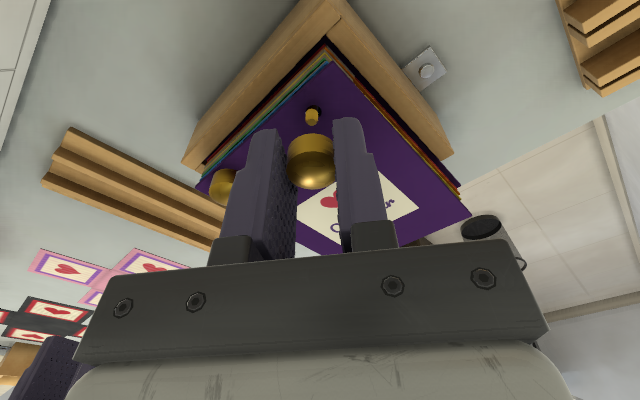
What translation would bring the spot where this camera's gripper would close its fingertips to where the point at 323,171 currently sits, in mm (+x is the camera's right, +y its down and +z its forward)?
(4, 6, -9)

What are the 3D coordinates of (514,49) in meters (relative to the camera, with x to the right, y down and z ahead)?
(0.127, -0.098, 0.195)

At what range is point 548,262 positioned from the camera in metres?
2.111

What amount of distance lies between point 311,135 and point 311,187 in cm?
2.2

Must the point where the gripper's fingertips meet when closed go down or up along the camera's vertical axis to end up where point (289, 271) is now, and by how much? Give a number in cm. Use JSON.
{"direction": "down", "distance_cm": 3.4}

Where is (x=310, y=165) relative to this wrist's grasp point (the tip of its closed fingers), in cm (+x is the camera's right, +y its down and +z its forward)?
(-0.1, 0.4, -1.2)

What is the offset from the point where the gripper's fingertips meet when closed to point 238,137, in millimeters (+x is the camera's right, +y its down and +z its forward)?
(-45, -19, 45)

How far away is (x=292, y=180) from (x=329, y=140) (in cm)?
2.3

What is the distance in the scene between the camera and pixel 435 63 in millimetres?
198

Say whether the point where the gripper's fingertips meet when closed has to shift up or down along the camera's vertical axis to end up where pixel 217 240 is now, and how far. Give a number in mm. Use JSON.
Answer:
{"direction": "down", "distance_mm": 29}

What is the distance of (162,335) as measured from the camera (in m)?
0.063

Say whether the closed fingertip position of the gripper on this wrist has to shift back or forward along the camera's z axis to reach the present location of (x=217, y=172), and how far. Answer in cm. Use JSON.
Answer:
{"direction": "forward", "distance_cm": 4.6}

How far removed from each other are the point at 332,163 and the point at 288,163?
0.018m

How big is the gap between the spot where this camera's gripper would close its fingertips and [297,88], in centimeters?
3.9

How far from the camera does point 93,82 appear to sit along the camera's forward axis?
20.8 centimetres

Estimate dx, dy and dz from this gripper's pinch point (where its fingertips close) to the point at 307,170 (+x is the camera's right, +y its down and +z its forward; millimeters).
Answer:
(-2, 6, -10)

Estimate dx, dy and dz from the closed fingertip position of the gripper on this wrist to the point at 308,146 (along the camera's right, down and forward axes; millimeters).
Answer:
(-2, -3, -13)

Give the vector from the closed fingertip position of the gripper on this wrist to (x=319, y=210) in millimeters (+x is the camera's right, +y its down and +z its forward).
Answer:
(3, 25, 77)

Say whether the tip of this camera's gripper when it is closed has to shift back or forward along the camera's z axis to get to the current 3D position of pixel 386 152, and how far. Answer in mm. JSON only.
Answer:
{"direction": "forward", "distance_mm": 38}

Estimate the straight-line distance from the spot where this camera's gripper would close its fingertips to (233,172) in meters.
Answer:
0.065
